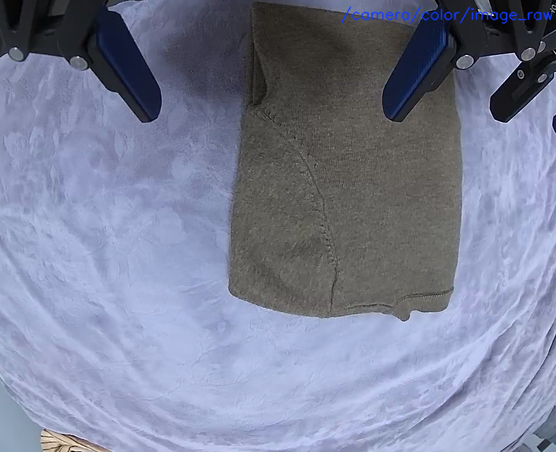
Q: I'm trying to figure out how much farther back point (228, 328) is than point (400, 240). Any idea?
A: 46 mm.
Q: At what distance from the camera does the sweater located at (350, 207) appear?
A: 215 mm.
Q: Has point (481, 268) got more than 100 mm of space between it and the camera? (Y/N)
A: Y.
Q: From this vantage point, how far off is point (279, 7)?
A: 165 mm.
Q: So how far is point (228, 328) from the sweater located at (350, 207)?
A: 184 mm.
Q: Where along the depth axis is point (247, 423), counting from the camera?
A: 316 mm.
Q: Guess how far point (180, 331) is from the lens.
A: 274 mm.
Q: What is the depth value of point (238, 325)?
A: 278 mm.
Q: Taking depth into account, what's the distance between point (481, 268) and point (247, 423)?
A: 407 mm.
